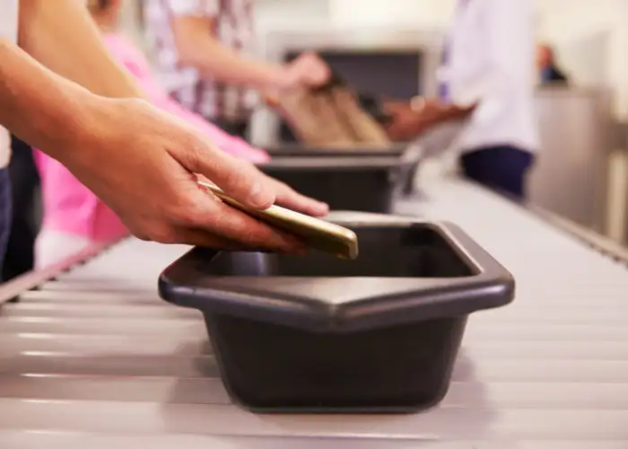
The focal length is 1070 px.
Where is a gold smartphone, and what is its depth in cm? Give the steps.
Pixel: (299, 225)
Edge pixels: (198, 182), (356, 249)
Apparent size = √((356 − 198)² + (249 − 182)²) = 172 px
True size ≈ 12.8 cm
Distance = focal length × true size ÷ apparent size = 1070 × 12.8 ÷ 172 = 79.6 cm
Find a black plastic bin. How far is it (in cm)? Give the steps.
Pixel: (342, 318)
Edge pixels: (161, 296), (511, 299)
Apparent size = √((511 − 161)² + (299 − 296)²) = 350 px
True size ≈ 24.8 cm
Distance = focal length × true size ÷ apparent size = 1070 × 24.8 ÷ 350 = 75.8 cm
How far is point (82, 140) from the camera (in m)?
0.81
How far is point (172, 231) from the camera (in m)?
0.83
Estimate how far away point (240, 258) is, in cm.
84.2
